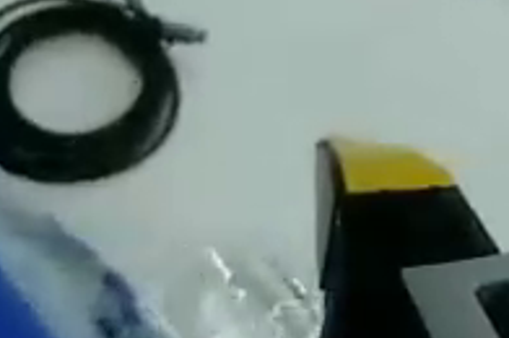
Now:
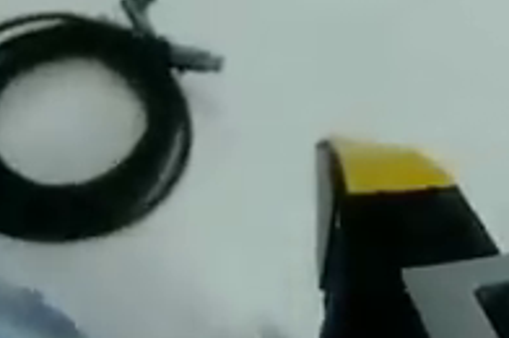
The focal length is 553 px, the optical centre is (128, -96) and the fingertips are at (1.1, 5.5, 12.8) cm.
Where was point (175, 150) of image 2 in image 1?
[166, 110]
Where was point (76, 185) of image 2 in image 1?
[83, 134]
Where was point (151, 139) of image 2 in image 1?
[146, 99]
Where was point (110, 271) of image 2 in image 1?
[115, 203]
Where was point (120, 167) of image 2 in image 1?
[120, 120]
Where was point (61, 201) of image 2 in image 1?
[68, 150]
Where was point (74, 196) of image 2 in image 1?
[80, 143]
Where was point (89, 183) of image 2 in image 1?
[94, 132]
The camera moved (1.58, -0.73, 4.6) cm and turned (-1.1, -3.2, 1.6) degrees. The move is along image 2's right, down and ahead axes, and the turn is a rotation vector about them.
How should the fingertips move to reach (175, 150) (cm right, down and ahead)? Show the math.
Same point in image 1: (166, 110)
Lens distortion: too large to triangulate
Depth ~ 20.0 cm
Right of the camera ~ 1.8 cm
Down from the camera ~ 9.6 cm
From the fingertips = (right, down, depth) - fingertips = (1.8, 9.6, 20.0) - (1.1, 5.5, 12.8) = (0.7, 4.1, 7.2) cm
Between the fingers? no
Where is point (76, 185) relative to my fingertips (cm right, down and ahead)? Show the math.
Same point in image 1: (83, 134)
Lens distortion: too large to triangulate
Depth ~ 18.8 cm
Right of the camera ~ -1.9 cm
Down from the camera ~ 10.6 cm
From the fingertips = (right, down, depth) - fingertips = (-1.9, 10.6, 18.8) - (1.1, 5.5, 12.8) = (-3.0, 5.1, 6.0) cm
Between the fingers? no
